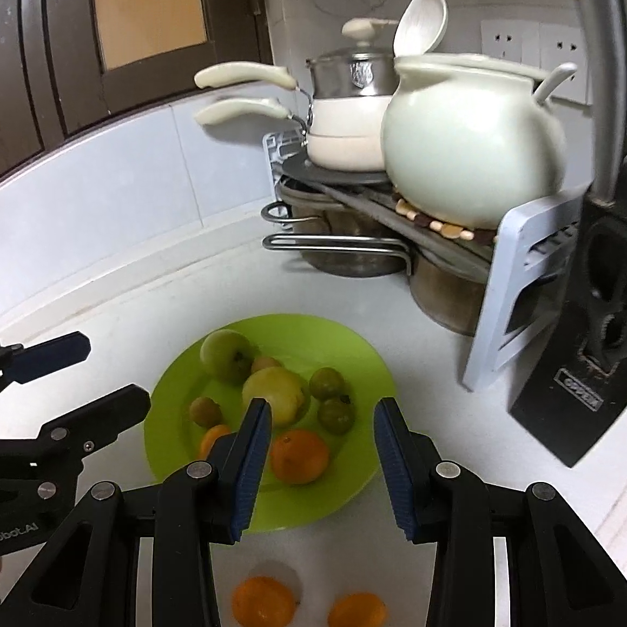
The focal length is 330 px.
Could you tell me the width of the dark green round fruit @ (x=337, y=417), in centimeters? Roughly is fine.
3 centimeters
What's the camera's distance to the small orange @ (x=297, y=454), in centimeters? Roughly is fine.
21 centimeters
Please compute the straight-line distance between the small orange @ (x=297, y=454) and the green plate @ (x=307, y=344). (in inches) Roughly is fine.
5 inches
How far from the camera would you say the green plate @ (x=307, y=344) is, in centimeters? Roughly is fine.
33 centimeters
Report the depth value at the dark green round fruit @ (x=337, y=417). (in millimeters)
242 millimeters
